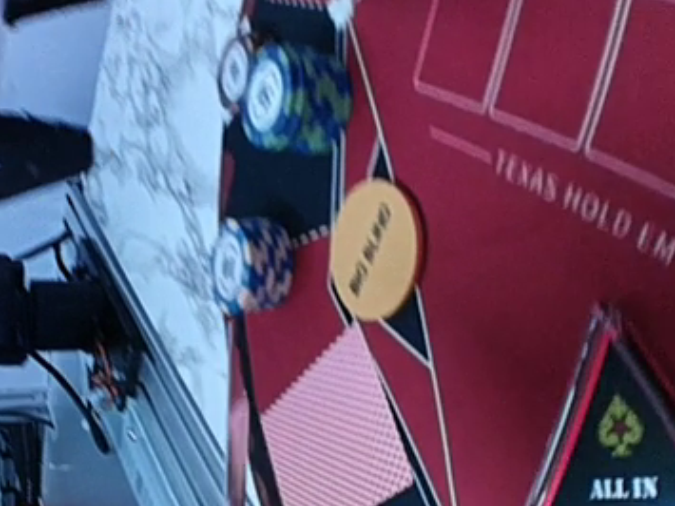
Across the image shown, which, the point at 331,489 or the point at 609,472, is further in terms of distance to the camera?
the point at 331,489

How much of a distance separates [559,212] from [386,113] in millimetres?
83

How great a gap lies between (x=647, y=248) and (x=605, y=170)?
2.3cm

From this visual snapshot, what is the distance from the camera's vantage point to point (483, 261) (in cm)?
19.2

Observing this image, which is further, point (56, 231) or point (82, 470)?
point (56, 231)

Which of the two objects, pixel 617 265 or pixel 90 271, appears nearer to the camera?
pixel 617 265

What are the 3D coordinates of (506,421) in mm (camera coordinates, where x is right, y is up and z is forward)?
(49, -47, 180)

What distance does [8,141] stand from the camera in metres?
0.136

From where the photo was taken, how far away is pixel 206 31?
1.227ft

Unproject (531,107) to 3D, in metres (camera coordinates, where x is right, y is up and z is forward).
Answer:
(0.055, 0.041, 0.178)

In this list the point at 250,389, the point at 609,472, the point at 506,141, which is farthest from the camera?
the point at 250,389

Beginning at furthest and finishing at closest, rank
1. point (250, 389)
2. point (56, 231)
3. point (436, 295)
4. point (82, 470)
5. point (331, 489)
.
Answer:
point (56, 231) > point (82, 470) > point (250, 389) > point (331, 489) > point (436, 295)

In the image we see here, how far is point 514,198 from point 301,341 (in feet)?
0.400

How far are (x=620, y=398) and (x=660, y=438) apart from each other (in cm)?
1.4

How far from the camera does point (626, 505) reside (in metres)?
0.141

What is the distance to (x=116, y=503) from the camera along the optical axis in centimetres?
50.2

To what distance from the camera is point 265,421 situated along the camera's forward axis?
0.293 meters

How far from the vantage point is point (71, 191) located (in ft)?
2.227

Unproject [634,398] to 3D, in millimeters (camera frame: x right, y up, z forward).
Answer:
(71, -32, 143)

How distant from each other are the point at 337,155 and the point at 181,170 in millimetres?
172

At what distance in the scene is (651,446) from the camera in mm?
137

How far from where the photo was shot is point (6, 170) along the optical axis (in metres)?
0.147

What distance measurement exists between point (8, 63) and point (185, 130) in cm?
33.3
